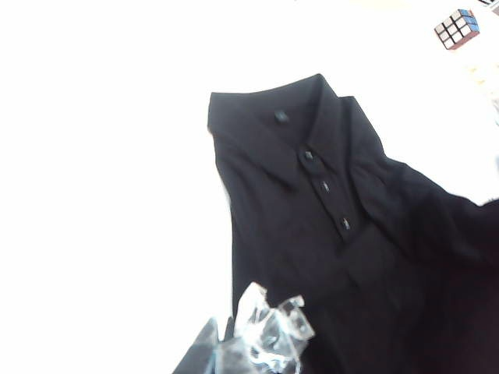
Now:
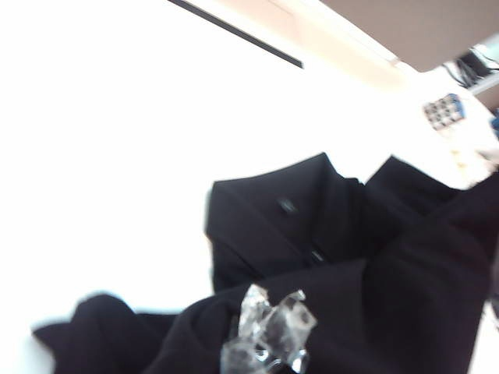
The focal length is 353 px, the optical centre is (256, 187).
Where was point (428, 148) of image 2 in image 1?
[439, 66]
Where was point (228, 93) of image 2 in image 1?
[219, 21]
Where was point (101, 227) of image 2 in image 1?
[123, 115]
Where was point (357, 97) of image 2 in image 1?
[353, 21]
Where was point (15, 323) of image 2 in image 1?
[71, 168]
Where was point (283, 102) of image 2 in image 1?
[273, 27]
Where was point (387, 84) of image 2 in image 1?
[390, 8]
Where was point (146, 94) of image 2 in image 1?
[149, 25]
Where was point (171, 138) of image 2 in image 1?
[171, 56]
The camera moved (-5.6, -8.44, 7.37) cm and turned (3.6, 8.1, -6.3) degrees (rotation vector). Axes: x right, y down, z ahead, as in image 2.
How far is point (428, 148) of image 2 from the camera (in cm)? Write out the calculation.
Match in image 1: (439, 66)
Lens distortion: small
Corrected for the turn = (439, 66) rotated by (-3.6, -8.1, 6.3) degrees = (387, 113)
Disparity in x = 387 - 428 = -41 px
Pixels from centre = 387 - 256 = 131 px
Depth = (focal length * move right - pixels from centre * move ahead) / disparity = (353 * (-5.6) - 131 * 7.37) / (-41) = (-1976.8 - 965.47) / (-41) = -2942.27 / (-41) = 71.8 cm
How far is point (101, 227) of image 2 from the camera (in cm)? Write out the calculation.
Match in image 1: (123, 115)
Lens distortion: small
Corrected for the turn = (123, 115) rotated by (-3.6, -8.1, 6.3) degrees = (73, 116)
Disparity in y = 116 - 227 = -111 px
Pixels from centre = 116 - 187 = -71 px
Depth = (focal length * move down - pixels from centre * move ahead) / disparity = (353 * (-8.44) - (-71) * 7.37) / (-111) = (-2979.32 - (-523.27)) / (-111) = -2456.05 / (-111) = 22.1 cm
